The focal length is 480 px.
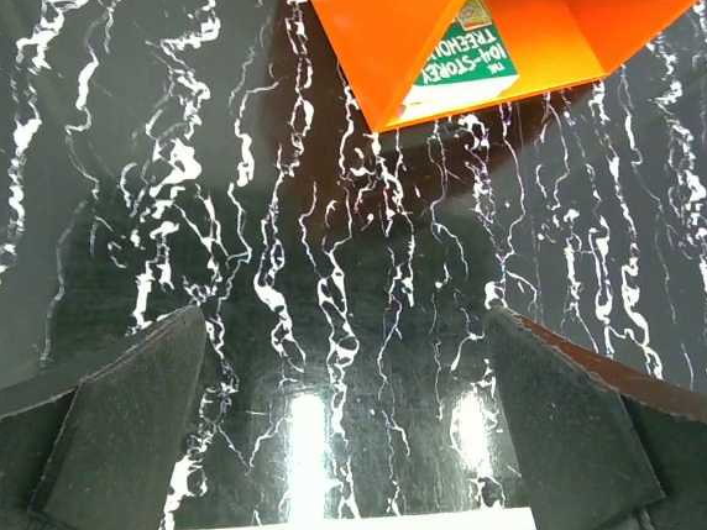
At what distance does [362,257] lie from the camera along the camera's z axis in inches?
17.43

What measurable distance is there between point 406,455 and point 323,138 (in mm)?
298

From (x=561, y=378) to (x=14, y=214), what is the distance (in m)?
0.414

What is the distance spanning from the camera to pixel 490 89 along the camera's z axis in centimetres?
48.9

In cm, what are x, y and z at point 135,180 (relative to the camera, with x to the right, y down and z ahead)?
(-18.4, -7.1, 40.4)

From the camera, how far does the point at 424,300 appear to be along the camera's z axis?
447mm

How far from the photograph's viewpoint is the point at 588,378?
0.091m

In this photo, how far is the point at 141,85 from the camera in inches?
16.95

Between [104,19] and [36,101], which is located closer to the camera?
[36,101]

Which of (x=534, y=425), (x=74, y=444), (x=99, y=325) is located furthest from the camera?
(x=99, y=325)

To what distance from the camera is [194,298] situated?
39.1 centimetres

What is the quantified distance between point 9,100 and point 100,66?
0.259ft

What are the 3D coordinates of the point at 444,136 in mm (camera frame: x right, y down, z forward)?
(97, -137, 509)

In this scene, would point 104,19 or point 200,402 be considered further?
point 104,19

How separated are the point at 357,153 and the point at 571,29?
351 mm

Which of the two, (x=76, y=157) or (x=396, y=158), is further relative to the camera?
(x=396, y=158)

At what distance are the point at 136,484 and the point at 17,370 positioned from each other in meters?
0.311

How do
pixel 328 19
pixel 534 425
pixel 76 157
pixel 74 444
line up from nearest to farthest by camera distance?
pixel 74 444
pixel 534 425
pixel 76 157
pixel 328 19

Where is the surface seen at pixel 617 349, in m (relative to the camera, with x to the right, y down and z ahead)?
(0.272, 0.086, 0.493)

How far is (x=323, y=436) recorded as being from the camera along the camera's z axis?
38.8cm

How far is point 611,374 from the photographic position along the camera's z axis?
9.3cm

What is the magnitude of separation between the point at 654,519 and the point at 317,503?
342 mm

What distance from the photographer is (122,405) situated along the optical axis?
0.311 feet
